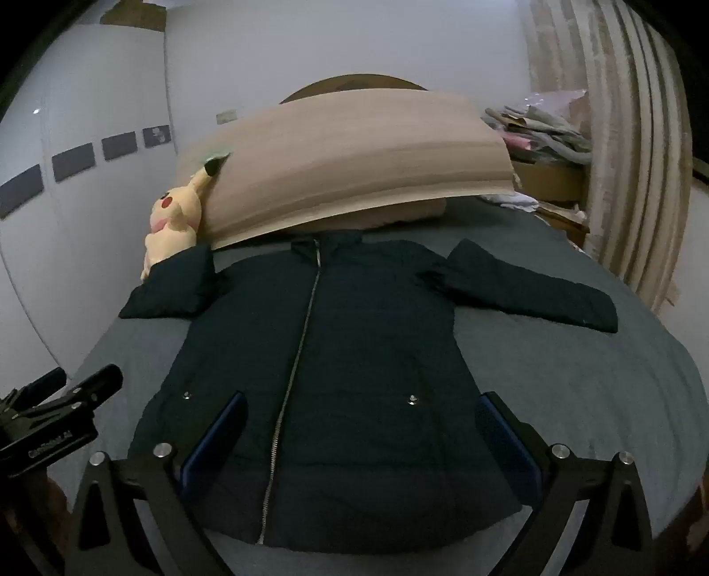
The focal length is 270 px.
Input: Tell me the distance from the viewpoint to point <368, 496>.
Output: 0.206 m
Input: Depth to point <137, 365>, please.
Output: 0.376 m
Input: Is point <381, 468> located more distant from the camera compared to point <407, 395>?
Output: No
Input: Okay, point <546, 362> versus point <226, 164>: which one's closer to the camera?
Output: Point <546, 362>
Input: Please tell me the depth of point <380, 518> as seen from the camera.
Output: 0.188 m
